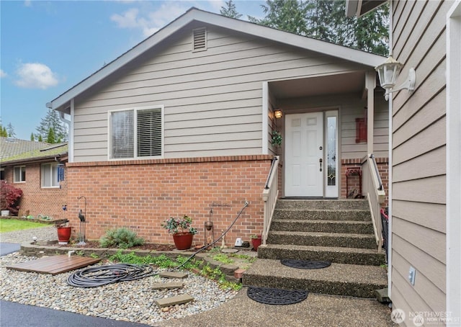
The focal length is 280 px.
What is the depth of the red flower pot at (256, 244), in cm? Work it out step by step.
Edge pixels: (256, 235), (256, 251)
Real span ≈ 28.5 cm
Apparent span = 251 - 235 = 16 px
Depth = focal length * real span / apparent span = 280 * 28.5 / 16 = 498.8 cm
